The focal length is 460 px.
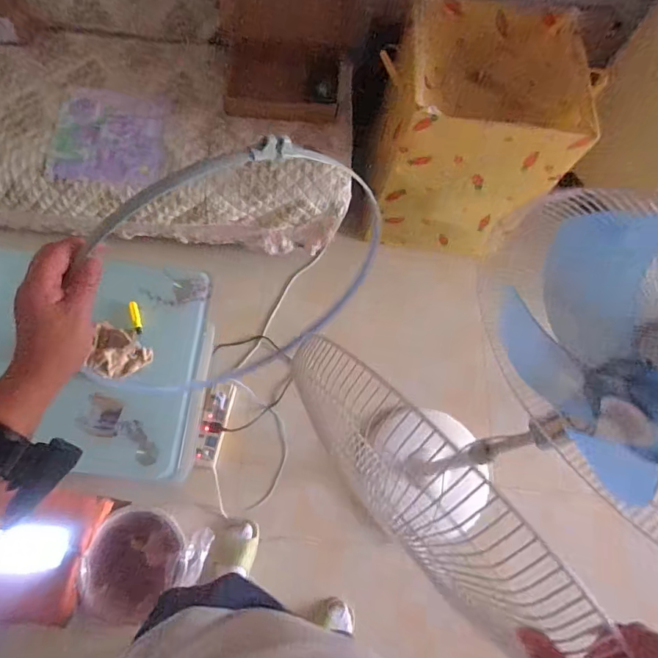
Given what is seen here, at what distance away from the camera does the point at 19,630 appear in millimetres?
932

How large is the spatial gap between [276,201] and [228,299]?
1.295 feet

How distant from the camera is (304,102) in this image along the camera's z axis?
1.488m

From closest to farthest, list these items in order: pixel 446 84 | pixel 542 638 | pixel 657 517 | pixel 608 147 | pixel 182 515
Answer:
pixel 542 638 < pixel 657 517 < pixel 182 515 < pixel 446 84 < pixel 608 147

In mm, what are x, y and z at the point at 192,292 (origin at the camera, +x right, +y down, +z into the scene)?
(-356, -94, 1161)

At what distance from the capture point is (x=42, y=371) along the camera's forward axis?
0.374 metres

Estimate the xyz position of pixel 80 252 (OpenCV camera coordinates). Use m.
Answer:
(-0.225, -0.069, 0.395)

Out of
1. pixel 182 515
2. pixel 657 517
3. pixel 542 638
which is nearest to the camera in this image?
pixel 542 638

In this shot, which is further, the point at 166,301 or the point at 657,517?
the point at 166,301

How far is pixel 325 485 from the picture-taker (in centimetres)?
149.6

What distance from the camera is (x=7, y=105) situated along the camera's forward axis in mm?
1417

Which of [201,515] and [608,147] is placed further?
[608,147]

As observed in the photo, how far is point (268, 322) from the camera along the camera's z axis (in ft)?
5.370

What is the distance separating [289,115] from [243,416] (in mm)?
983

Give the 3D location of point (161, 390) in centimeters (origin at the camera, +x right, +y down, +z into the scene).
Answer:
(-39.7, 14.3, 105.0)

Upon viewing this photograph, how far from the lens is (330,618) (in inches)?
50.81

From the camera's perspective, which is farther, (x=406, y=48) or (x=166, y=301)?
(x=406, y=48)

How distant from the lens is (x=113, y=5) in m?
1.469

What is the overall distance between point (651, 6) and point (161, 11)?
4.825 feet

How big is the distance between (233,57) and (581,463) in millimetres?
1486

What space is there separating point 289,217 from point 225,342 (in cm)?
48.2

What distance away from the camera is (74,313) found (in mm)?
386

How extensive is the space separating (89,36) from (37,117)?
0.361 m
